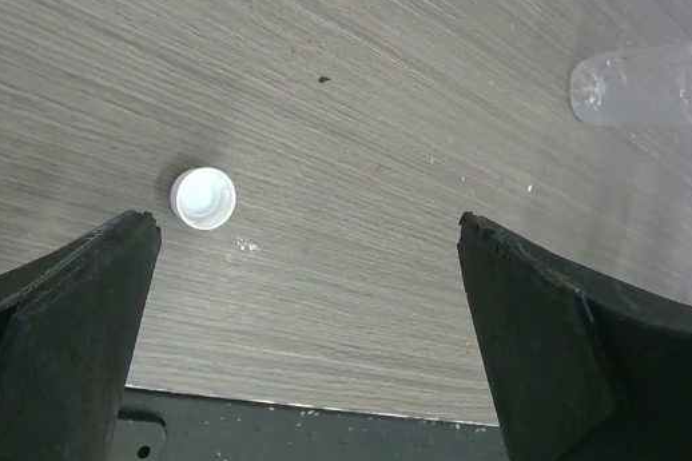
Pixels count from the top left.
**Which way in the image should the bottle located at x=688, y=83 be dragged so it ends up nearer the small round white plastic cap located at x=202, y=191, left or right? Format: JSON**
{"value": "left"}

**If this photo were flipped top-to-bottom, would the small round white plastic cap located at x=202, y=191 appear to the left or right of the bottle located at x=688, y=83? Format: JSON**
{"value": "left"}

